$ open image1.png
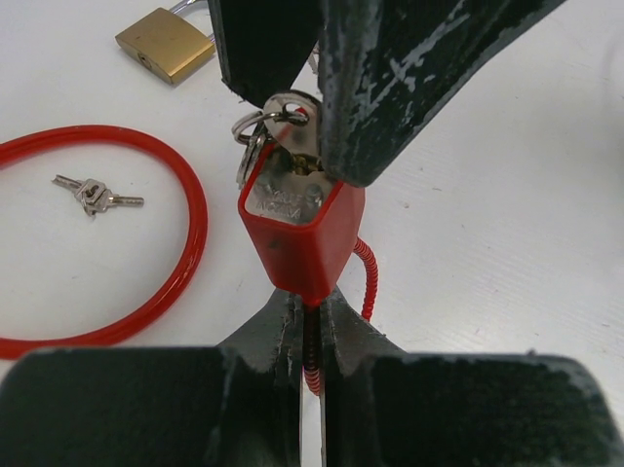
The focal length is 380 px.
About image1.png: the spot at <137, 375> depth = 3 cm.
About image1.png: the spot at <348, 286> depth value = 26 cm.
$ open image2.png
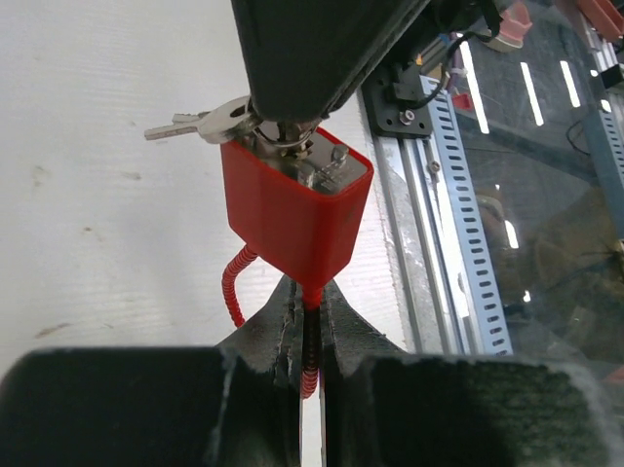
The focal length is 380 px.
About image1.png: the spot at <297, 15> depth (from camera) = 8 cm.
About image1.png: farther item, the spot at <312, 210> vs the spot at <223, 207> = The spot at <223, 207>.
